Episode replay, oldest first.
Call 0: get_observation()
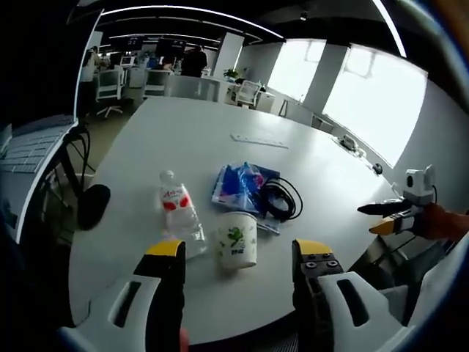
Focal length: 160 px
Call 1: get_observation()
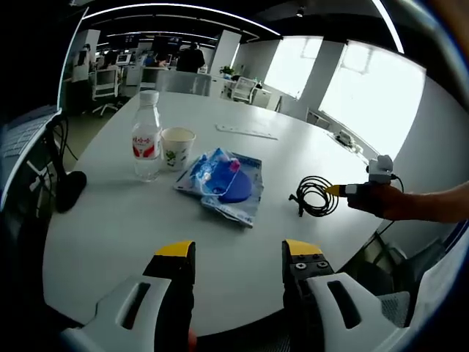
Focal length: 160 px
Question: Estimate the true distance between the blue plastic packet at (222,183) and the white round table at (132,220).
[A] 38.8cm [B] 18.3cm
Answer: B

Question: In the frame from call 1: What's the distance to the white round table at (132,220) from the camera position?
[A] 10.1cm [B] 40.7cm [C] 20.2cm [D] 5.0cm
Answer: C

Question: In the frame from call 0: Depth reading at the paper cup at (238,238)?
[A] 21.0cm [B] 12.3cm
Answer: A

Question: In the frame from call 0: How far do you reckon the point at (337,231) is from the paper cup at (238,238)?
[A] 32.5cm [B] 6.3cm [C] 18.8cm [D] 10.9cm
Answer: A

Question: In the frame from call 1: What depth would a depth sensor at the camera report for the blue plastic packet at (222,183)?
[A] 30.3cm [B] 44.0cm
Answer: A

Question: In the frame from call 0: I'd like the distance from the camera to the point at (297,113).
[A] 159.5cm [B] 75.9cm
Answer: A

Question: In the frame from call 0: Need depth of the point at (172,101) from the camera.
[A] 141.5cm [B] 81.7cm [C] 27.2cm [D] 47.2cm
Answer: B

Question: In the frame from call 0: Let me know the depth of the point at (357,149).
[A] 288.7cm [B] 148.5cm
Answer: B

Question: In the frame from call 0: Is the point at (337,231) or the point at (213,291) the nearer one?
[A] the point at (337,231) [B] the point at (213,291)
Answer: B

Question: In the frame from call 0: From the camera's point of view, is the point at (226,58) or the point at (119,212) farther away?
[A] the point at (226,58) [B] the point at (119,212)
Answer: A

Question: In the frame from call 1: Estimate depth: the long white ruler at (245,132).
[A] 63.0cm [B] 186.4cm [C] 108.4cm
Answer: A

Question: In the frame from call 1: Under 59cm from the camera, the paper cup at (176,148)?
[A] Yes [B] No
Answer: A

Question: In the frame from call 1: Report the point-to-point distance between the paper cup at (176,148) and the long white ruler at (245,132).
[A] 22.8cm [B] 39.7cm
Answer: B

